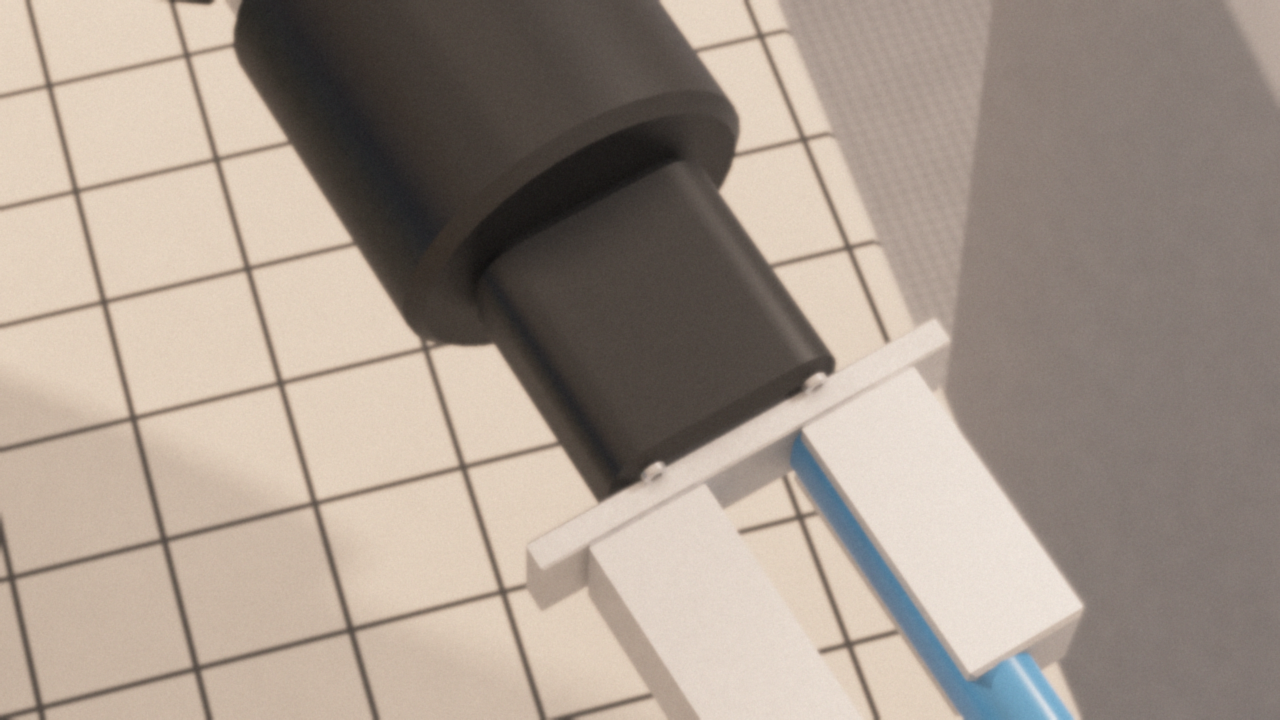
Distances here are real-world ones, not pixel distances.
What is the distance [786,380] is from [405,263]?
0.238 feet

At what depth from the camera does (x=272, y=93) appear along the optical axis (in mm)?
643

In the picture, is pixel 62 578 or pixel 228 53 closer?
pixel 62 578

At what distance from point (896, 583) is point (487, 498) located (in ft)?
0.87

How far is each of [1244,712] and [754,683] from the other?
86.4cm

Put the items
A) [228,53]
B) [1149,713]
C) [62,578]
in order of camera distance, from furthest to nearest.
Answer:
1. [1149,713]
2. [228,53]
3. [62,578]

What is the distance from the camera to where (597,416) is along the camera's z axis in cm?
60.8

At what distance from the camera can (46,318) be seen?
889mm

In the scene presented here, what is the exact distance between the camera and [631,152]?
24.46 inches

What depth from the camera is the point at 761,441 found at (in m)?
0.61

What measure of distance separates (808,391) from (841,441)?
0.01m

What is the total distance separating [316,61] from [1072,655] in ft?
3.55

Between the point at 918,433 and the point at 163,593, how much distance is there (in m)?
0.29

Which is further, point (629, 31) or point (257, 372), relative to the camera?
point (257, 372)

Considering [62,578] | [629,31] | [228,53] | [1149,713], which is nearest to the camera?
[629,31]

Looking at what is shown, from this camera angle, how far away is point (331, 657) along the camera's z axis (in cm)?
82.9

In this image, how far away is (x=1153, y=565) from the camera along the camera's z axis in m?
1.49

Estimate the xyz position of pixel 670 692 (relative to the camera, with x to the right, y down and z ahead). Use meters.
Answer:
(0.005, 0.058, 0.598)

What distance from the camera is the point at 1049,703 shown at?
1.942ft

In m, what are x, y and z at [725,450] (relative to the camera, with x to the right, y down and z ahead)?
(0.015, 0.016, 0.610)

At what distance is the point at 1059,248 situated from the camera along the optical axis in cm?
151.9

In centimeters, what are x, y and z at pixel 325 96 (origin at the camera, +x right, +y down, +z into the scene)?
(-5.8, -4.8, 62.8)

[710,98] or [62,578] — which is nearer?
[710,98]
